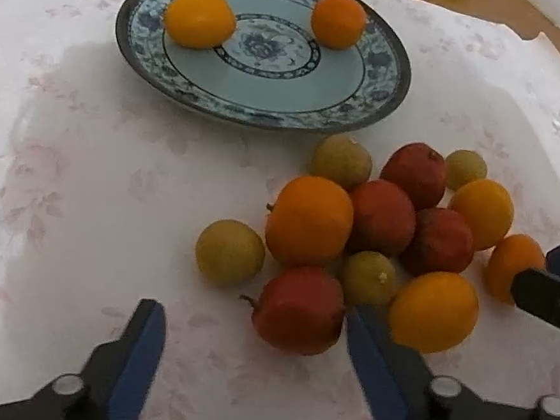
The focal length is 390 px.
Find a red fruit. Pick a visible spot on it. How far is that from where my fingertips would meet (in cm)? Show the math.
Where the fingertips would meet: pixel (253, 311), depth ≈ 13.1 cm
Red fruit: pixel (300, 310), depth ≈ 12.0 cm
Ahead = object depth - fingertip depth = 12.0 - 13.1 = -1.1 cm
Right of the fingertips ≈ 1.5 cm
Down from the fingertips ≈ -0.3 cm
Distance = √(ahead² + right² + down²) = √((-1.1)² + 1.5² + (-0.3)²) = 1.9 cm
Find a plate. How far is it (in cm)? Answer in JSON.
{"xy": [262, 105], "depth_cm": 19.4}
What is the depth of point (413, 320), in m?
0.130
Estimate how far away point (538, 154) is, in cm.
23.1
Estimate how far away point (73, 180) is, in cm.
15.8
